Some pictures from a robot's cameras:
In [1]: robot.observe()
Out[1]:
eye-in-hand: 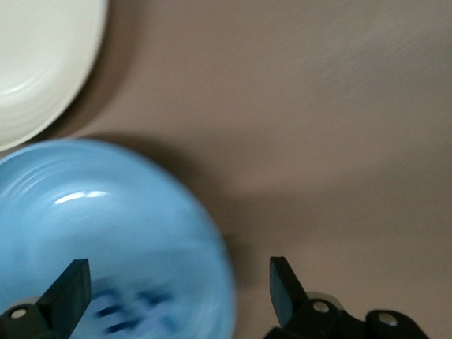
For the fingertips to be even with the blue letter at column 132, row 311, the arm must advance 0.05 metres.
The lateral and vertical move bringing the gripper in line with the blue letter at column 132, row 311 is 0.04 metres to the left and 0.06 metres down.
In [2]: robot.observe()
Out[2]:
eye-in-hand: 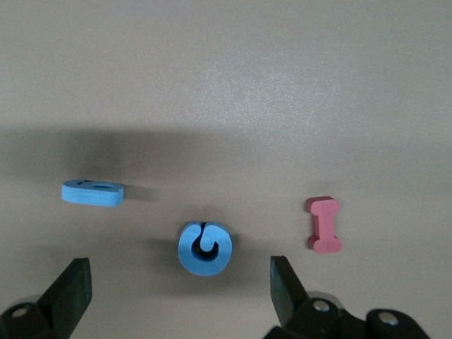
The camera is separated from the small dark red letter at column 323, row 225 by 0.18 metres.
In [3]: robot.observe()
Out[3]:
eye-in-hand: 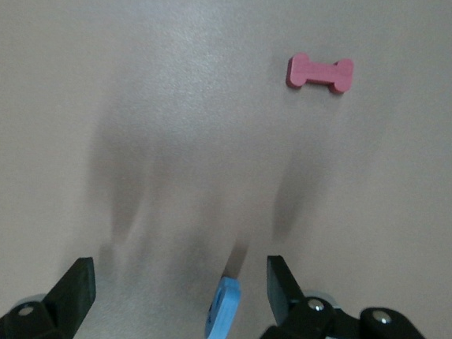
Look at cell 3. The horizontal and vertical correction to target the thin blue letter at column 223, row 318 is 0.02 metres to the right and 0.02 metres down.
